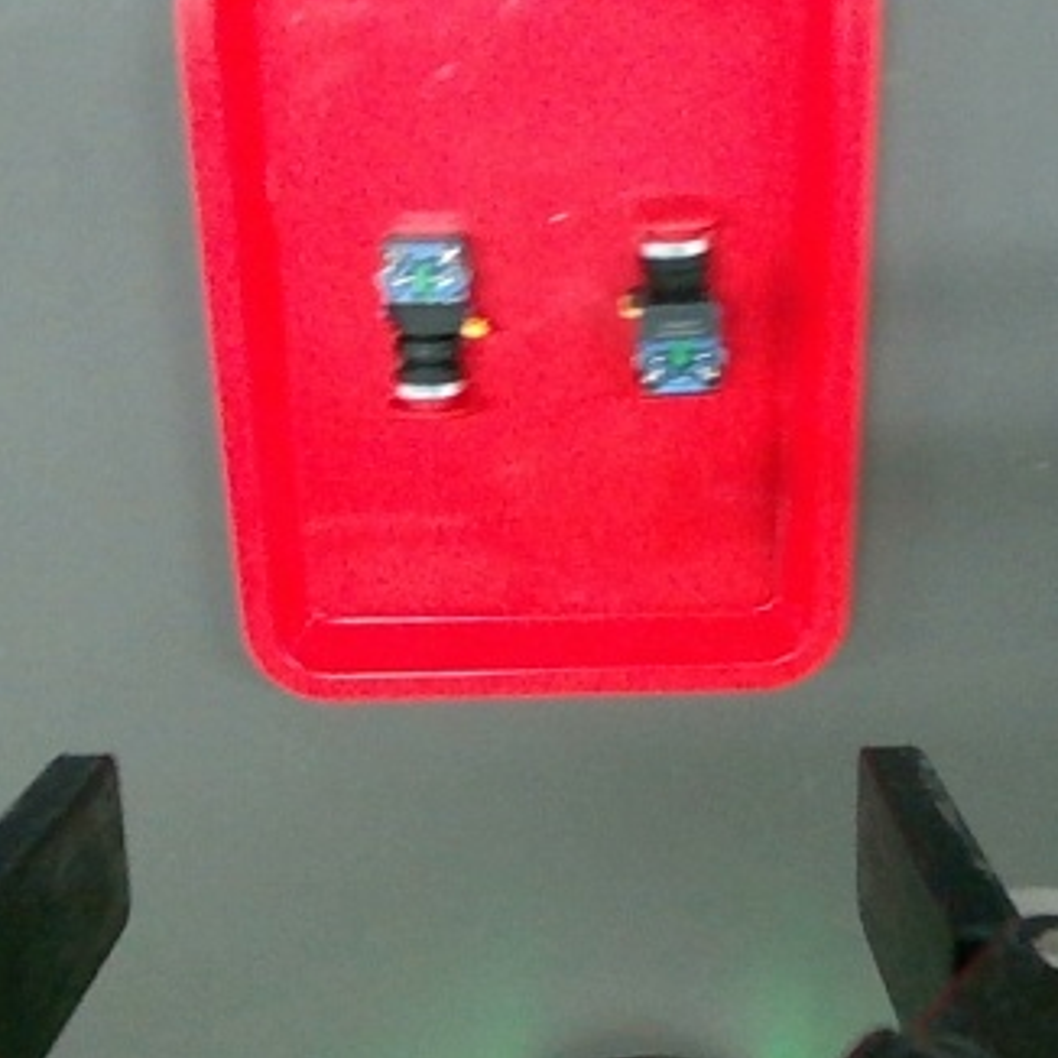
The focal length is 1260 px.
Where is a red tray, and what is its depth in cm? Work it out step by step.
Pixel: (546, 82)
Edges: (208, 307), (864, 292)
Size in pixels = sqrt((864 - 208)^2 + (307 - 292)^2) = 656 px
Actual size ≈ 27.1 cm
Distance from the camera = focal length * actual size / size in pixels = 1260 * 27.1 / 656 = 52.1 cm
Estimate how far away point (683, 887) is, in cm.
63.2
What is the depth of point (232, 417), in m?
0.533
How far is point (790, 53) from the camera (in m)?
0.508
